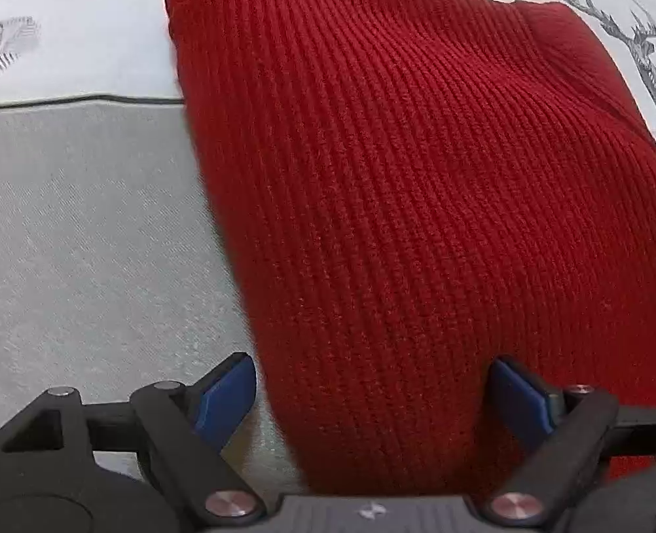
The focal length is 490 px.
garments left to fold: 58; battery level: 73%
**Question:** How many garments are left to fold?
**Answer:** There are 58 garments left to fold.

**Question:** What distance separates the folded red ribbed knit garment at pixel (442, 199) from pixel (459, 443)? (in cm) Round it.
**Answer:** 8

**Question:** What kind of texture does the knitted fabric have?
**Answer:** It has a ribbed texture with narrow raised lines running along it.

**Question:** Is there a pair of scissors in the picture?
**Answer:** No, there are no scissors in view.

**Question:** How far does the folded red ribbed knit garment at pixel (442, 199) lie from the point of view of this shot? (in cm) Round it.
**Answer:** 17

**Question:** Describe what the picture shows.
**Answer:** A red ribbed knit garment lies on a grey and white surface, with the dark, blue-padded fingers of a gripper at the bottom of the view.

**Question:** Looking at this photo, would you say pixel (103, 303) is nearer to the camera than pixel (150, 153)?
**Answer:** Yes

